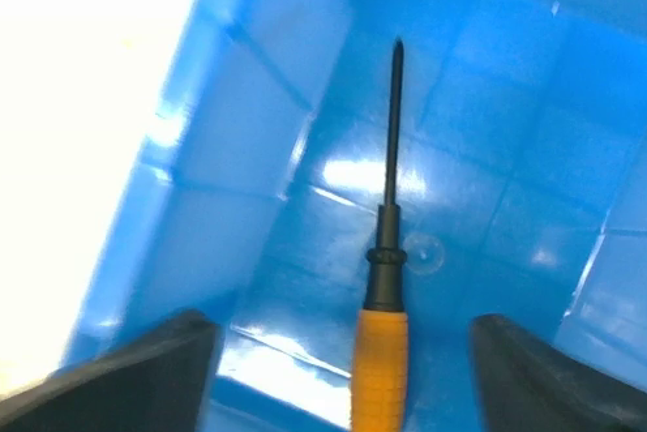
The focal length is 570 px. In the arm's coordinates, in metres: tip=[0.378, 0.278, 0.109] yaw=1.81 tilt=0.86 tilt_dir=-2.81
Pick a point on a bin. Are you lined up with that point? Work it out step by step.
Bin: at (638, 201)
Where the gripper would land, going straight down: (364, 292)
Offset right in the picture: about 0.104 m
Offset up in the picture: about 0.036 m
Picture right, in the arm's axes = (cos(yaw), sin(yaw)) = (cos(1.81), sin(1.81)) = (-0.237, 0.972)
Picture up, in the arm's axes = (-sin(yaw), cos(yaw)) = (-0.972, -0.237)
Move = offset right * picture right + offset up * picture up = 0.104 * (-0.237, 0.972) + 0.036 * (-0.972, -0.237) = (-0.060, 0.093) m
Goal = tip + move = (0.378, 0.278) + (-0.060, 0.093) = (0.318, 0.371) m
Length of the move = sqrt((-0.060)^2 + 0.093^2) = 0.111 m
Lined up (within 0.02 m)? 0.111 >= 0.02, so no
